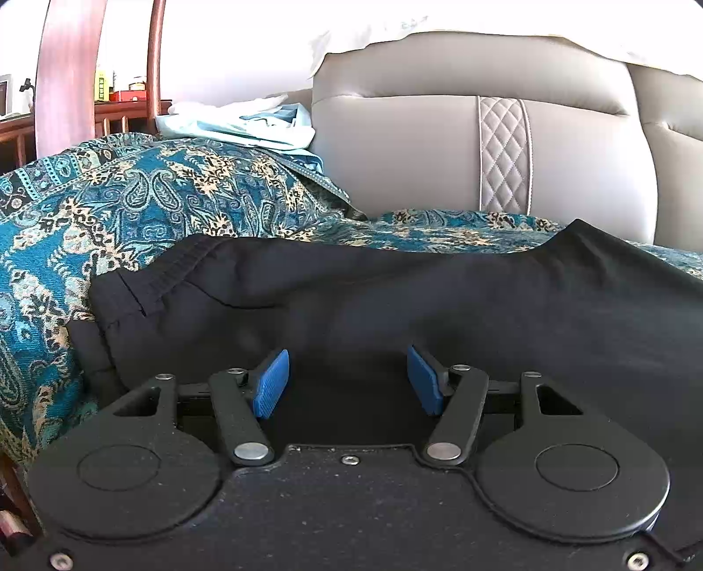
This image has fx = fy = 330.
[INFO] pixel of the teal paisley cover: (132, 207)
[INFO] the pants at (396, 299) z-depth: 7.8 inches.
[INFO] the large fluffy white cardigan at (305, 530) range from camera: Not found.
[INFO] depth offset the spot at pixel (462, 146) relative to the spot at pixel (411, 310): 11.6 inches.
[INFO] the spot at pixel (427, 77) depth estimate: 20.5 inches.
